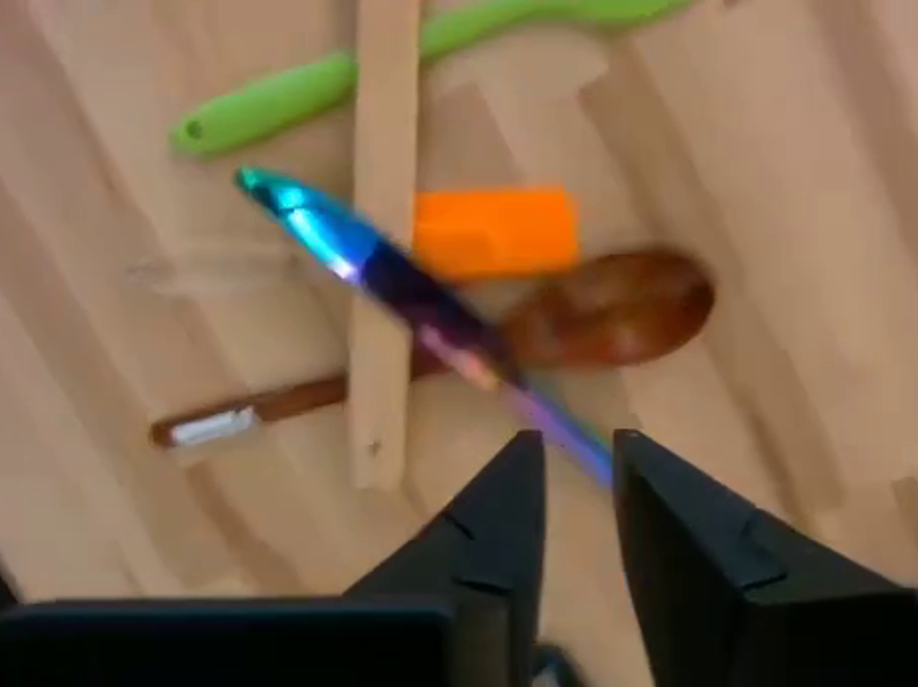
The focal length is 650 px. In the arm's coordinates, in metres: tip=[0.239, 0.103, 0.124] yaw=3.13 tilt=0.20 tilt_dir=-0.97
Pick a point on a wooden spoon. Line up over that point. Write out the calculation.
Wooden spoon: pixel (603, 318)
Spot straight below the gripper: (599, 338)
Error right in the picture ≈ 0.002 m
Error up in the picture ≈ 0.007 m
Picture right, in the arm's axes = (cos(yaw), sin(yaw)) = (cos(3.13), sin(3.13)) = (-1.000, 0.012)
Picture up, in the arm's axes = (-sin(yaw), cos(yaw)) = (-0.012, -1.000)
Move = error right · picture right + error up · picture up = 0.002 · (-1.000, 0.012) + 0.007 · (-0.012, -1.000) = (-0.002, -0.007) m
New position = tip + move = (0.239, 0.103) + (-0.002, -0.007) = (0.237, 0.096) m
Length of the move = √((-0.002)² + (-0.007)²) = 0.007 m
Lined up before the move (within 0.02 m)? 0.007 < 0.02, so yes
